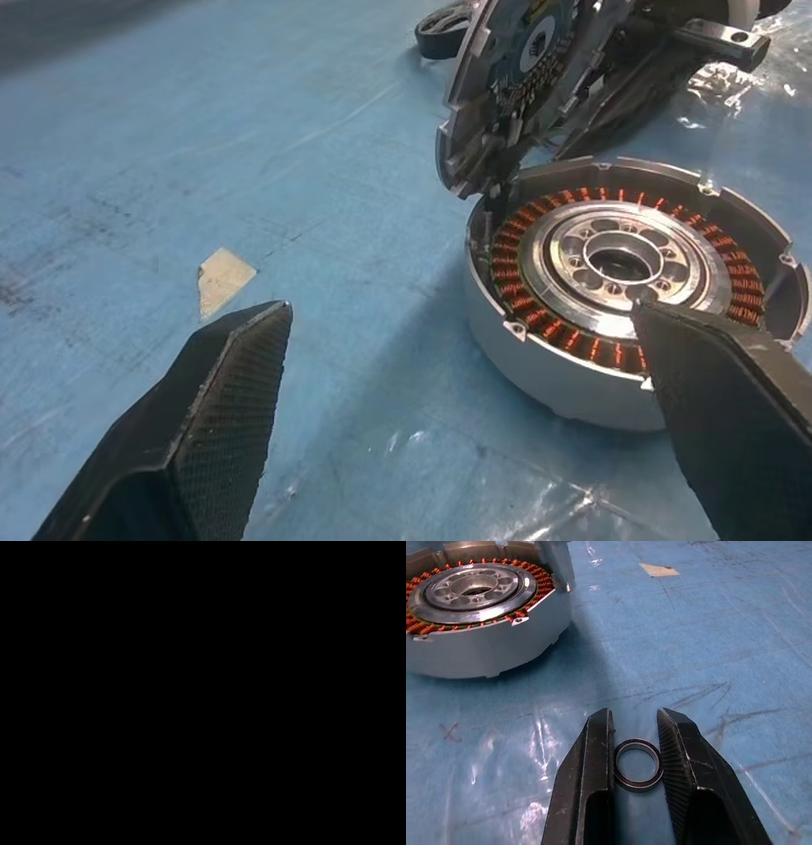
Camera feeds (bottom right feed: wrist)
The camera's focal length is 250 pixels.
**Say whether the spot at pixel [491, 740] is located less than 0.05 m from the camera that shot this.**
No.

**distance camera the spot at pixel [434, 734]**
10.9 cm.

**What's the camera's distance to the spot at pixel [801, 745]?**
10.5 cm.

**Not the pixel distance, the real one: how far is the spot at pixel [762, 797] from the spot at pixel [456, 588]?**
17.0 cm.

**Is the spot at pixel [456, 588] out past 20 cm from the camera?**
No.

